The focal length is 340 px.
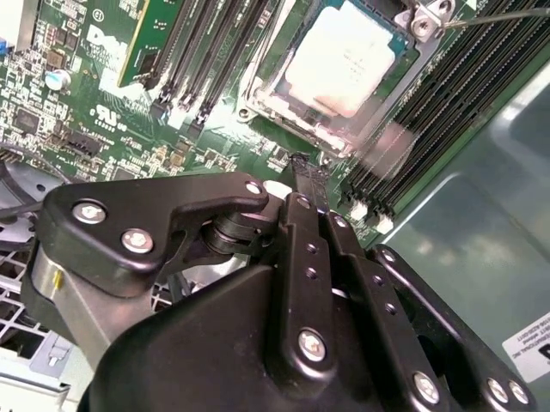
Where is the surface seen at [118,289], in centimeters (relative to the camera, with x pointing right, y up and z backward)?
(-3.1, -1.7, -6.8)

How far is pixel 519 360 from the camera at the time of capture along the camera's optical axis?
125 mm

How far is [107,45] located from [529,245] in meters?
0.21

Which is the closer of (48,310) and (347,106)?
(48,310)

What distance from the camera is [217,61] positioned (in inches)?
6.67

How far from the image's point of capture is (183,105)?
0.17 m

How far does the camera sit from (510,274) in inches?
5.60

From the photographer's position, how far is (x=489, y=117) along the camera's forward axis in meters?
0.19

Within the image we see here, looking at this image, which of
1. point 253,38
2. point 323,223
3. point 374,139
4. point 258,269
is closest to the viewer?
point 258,269

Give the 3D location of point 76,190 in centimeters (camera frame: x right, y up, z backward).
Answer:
(-4.3, 0.3, -7.4)

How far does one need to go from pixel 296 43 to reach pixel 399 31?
48 mm

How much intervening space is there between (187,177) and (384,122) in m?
0.13

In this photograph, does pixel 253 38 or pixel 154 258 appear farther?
pixel 253 38

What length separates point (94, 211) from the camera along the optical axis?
2.81 inches

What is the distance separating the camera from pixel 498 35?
162 millimetres

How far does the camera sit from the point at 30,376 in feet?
0.61

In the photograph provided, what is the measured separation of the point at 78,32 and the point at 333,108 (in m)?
0.13

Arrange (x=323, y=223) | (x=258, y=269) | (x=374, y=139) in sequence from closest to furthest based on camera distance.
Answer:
(x=258, y=269), (x=323, y=223), (x=374, y=139)

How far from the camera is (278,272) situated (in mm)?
84

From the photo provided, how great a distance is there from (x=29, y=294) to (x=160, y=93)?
11.7 centimetres

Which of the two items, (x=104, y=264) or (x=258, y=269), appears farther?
(x=258, y=269)

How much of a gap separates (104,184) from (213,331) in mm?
44

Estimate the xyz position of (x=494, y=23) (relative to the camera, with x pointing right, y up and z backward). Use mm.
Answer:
(105, 86, -161)
